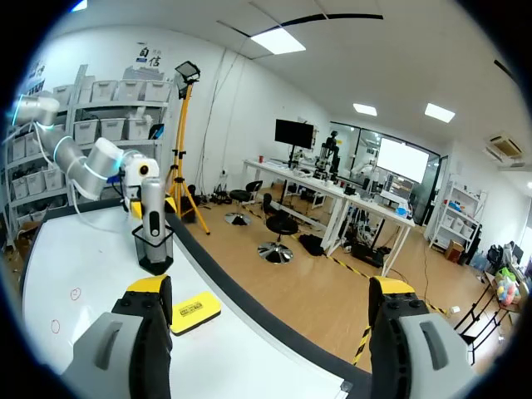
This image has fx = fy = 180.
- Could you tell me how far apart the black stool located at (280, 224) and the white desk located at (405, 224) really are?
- approx. 120.8cm
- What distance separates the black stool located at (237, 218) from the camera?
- approx. 230.0cm
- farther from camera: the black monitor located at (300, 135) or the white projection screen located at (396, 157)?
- the black monitor
